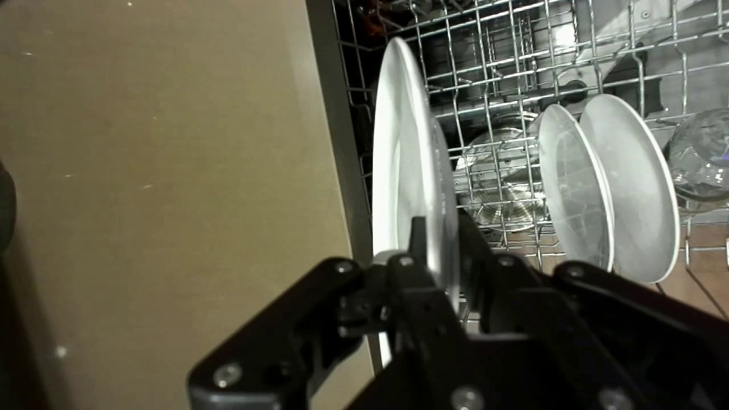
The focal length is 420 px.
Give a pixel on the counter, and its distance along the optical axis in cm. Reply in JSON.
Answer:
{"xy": [171, 171], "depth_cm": 39.3}

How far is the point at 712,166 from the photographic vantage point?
1.184ft

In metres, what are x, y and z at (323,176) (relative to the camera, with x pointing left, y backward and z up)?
(0.034, -0.323, 0.022)

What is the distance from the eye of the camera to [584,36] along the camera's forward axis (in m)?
0.526

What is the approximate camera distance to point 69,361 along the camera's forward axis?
55.6 cm

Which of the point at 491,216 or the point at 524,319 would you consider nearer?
the point at 524,319

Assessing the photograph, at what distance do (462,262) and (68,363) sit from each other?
0.623 m

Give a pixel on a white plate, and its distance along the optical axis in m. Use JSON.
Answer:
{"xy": [399, 142], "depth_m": 0.251}

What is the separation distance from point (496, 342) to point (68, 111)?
19.84 inches

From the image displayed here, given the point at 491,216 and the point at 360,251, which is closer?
the point at 360,251

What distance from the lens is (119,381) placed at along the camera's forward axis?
0.514 metres

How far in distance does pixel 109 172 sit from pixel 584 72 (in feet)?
1.858

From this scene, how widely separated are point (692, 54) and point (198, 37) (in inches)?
20.29

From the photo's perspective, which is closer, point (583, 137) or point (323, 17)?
point (323, 17)

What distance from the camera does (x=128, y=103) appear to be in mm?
398

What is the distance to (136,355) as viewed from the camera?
48.5 cm

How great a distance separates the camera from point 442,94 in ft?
1.925

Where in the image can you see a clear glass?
[705,154]

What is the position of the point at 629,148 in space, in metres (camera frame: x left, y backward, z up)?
(-0.245, -0.391, 0.053)

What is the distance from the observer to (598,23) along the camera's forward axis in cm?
51.7
